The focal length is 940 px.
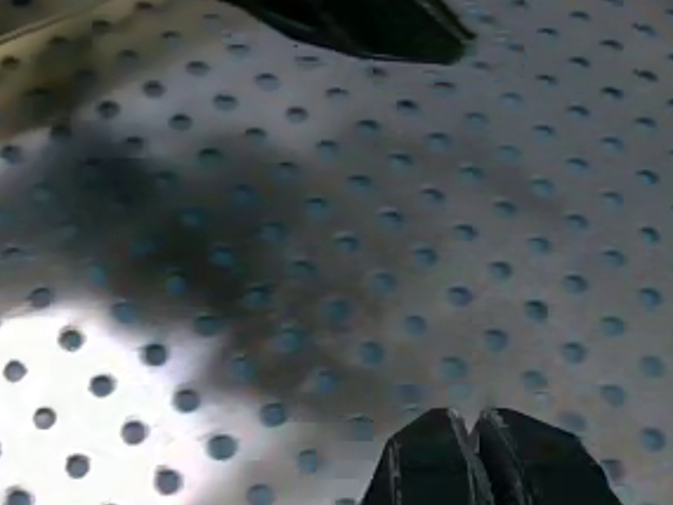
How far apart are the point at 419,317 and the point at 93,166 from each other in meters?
0.097

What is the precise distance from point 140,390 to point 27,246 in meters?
0.050

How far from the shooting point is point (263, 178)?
26.2 cm

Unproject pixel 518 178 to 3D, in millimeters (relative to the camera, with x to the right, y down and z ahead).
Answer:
(53, -21, 272)

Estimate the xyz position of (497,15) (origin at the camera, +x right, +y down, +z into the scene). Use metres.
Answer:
(0.052, -0.076, 0.306)

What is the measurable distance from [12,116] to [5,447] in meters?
0.097

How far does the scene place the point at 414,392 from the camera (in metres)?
0.232

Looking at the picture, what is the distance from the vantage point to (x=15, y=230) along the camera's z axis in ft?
0.796

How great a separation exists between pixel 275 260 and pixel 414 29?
0.366ft

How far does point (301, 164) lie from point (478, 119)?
0.057 metres

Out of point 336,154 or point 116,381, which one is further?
point 336,154

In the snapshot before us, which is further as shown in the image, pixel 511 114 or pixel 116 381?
pixel 511 114

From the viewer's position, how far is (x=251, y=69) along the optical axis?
0.282 metres

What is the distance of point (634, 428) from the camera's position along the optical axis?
0.234m

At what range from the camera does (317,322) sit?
0.787ft

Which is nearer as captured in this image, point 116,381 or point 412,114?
point 116,381

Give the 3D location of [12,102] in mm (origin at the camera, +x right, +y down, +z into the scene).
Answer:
(-89, -41, 264)

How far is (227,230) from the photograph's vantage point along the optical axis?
0.251 m

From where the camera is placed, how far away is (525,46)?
0.985 ft

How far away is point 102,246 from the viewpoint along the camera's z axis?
0.244 metres

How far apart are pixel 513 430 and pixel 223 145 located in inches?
7.62
